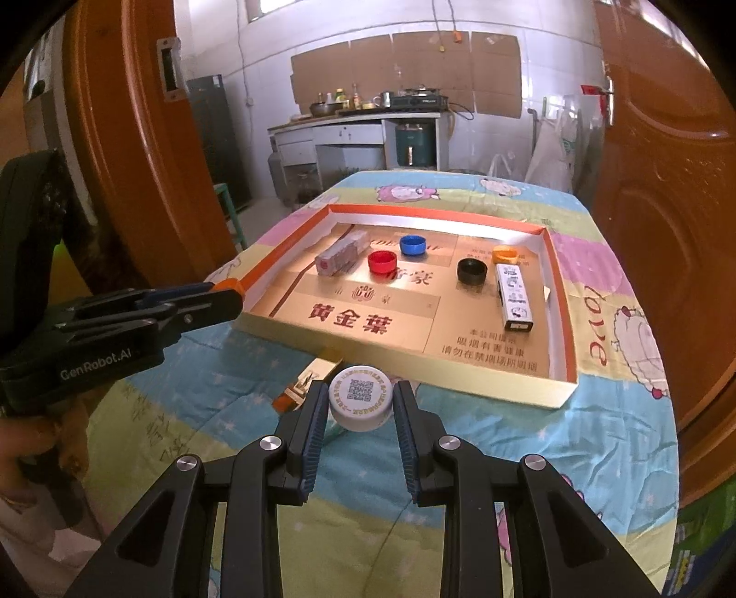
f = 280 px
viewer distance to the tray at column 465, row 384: 176 mm
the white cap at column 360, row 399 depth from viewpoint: 120 mm
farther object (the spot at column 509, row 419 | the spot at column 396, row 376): the spot at column 396, row 376
